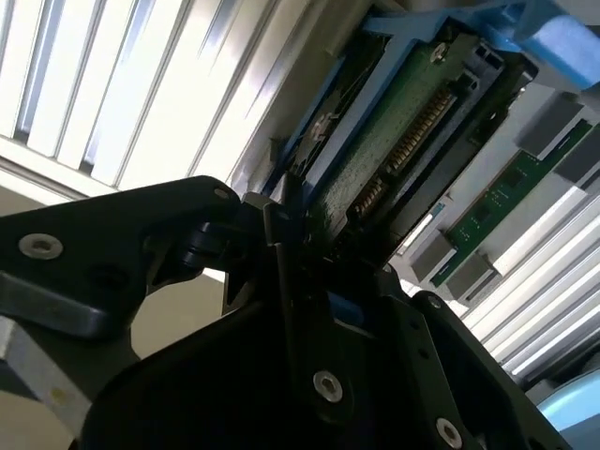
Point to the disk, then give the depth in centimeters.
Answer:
[398,140], 11.0 centimeters

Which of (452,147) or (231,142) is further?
(231,142)

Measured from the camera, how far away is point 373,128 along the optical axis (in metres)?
0.124

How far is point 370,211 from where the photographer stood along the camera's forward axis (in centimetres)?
11.5

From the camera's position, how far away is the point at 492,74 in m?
0.096

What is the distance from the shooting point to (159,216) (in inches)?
3.58

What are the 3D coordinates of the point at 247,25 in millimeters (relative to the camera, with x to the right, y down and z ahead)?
(-28, -110, 206)

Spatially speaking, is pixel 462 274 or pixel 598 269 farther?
pixel 598 269

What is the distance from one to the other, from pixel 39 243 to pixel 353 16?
179 mm

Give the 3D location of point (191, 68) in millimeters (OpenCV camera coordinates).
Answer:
(-63, -91, 218)

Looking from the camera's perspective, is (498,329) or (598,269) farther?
(498,329)

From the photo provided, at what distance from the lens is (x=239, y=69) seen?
0.218 metres

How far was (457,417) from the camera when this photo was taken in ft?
0.231

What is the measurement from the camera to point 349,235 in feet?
0.389

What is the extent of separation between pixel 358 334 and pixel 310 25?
0.178m

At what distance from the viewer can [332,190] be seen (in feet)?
0.435

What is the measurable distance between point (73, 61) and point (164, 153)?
7.2 cm

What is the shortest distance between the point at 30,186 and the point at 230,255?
0.226 metres
